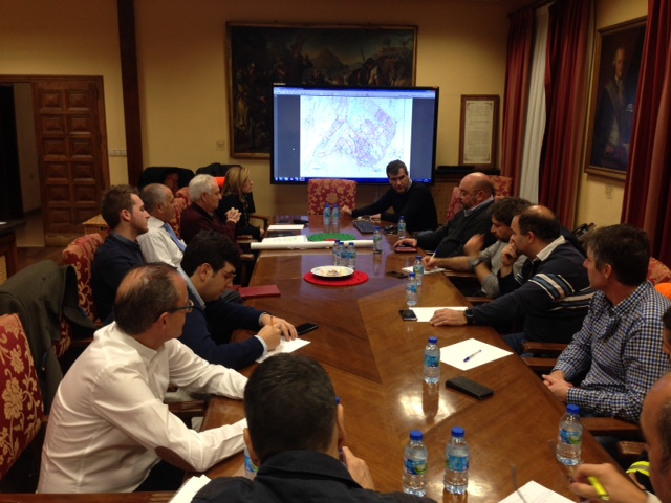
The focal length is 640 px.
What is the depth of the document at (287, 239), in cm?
489.3
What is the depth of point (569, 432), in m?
1.747
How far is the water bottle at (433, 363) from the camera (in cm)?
234.2
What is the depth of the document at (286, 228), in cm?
546.5
